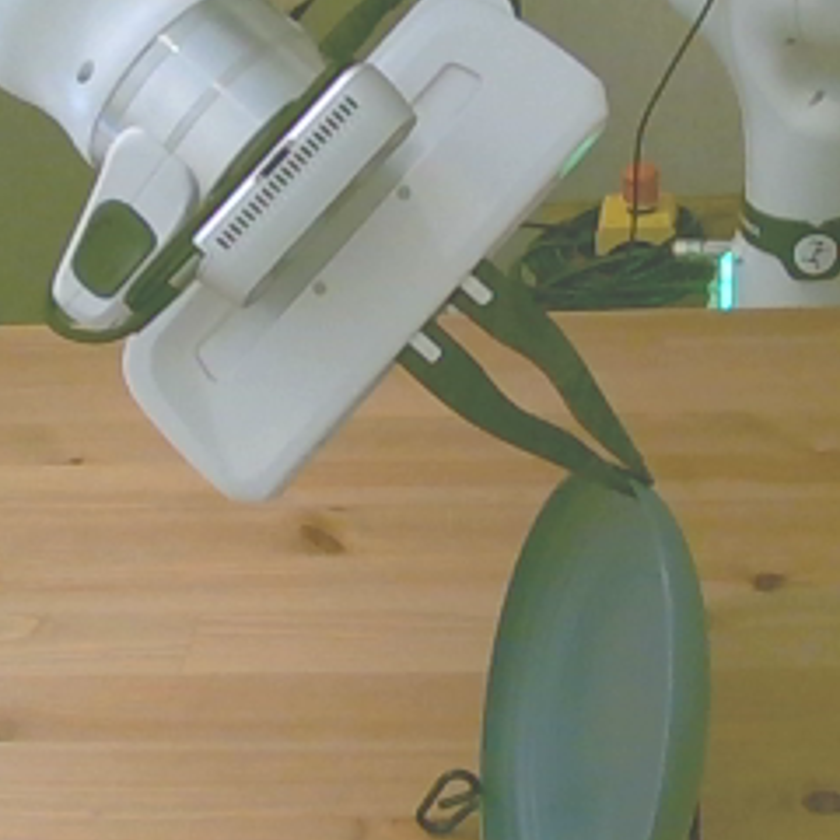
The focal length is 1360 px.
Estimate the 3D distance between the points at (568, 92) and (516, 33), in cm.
2.8
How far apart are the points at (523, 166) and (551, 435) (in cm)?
9.7
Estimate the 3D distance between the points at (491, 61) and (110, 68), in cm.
12.8
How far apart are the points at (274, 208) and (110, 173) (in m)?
0.055
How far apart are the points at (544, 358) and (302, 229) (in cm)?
9.7
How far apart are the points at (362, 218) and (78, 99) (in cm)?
10.1
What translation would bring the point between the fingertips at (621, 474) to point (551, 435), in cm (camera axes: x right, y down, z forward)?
-2.6, -1.5, -1.3
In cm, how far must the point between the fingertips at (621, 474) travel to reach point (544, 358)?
5.3
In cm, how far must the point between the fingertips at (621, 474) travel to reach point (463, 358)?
7.3
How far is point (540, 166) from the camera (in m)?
0.485
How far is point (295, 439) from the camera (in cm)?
48.2
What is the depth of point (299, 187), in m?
0.476
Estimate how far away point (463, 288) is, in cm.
49.0
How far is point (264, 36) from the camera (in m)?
0.463
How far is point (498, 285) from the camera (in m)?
0.491
